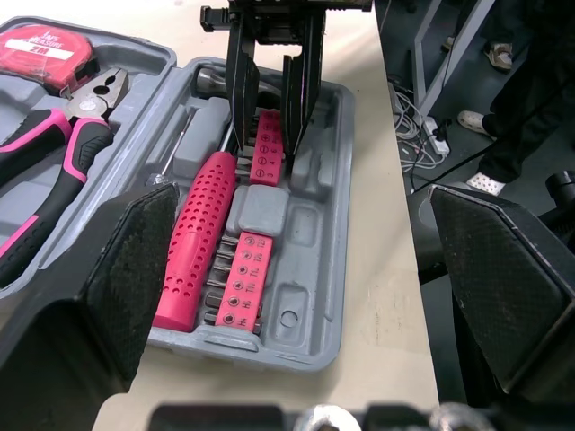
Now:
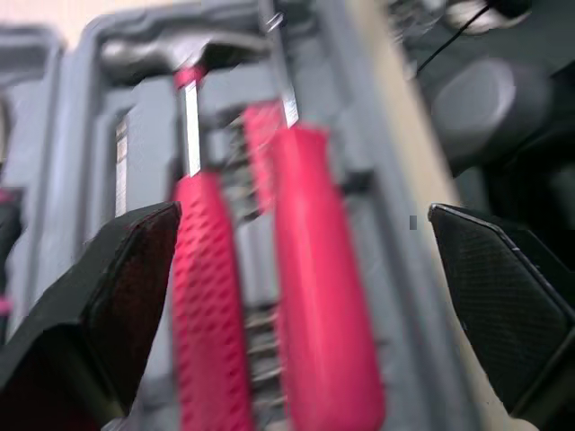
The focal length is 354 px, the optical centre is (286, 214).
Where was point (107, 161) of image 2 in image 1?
[177, 128]
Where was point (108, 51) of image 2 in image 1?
[201, 75]
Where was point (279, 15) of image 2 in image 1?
[307, 92]
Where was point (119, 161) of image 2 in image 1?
[180, 132]
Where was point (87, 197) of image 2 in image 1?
[155, 141]
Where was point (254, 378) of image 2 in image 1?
[216, 269]
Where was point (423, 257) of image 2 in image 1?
[345, 239]
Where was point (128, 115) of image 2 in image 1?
[195, 111]
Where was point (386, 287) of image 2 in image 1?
[317, 252]
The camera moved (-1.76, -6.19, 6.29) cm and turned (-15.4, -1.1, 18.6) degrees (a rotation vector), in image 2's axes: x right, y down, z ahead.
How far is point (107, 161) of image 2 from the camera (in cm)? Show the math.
Same point in image 1: (177, 128)
Lens distortion: small
Corrected for the turn = (177, 128) rotated by (15.4, 1.1, -18.6) degrees = (135, 64)
Parallax in y = 64 − 161 = -97 px
Pixels from centre = 64 − 214 = -150 px
Depth = (focal length × move down − pixels from centre × move ahead) / parallax = (354 × (-6.19) − (-150) × 6.29) / (-97) = (-2191.26 − (-943.5)) / (-97) = -1247.76 / (-97) = 12.9 cm
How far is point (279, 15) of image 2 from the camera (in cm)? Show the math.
Same point in image 1: (307, 92)
Lens distortion: small
Corrected for the turn = (307, 92) rotated by (15.4, 1.1, -18.6) degrees = (254, -28)
Parallax in y = -28 − 15 = -43 px
Pixels from centre = -28 − 214 = -242 px
Depth = (focal length × move down − pixels from centre × move ahead) / parallax = (354 × (-6.19) − (-242) × 6.29) / (-43) = (-2191.26 − (-1522.18)) / (-43) = -669.08 / (-43) = 15.6 cm
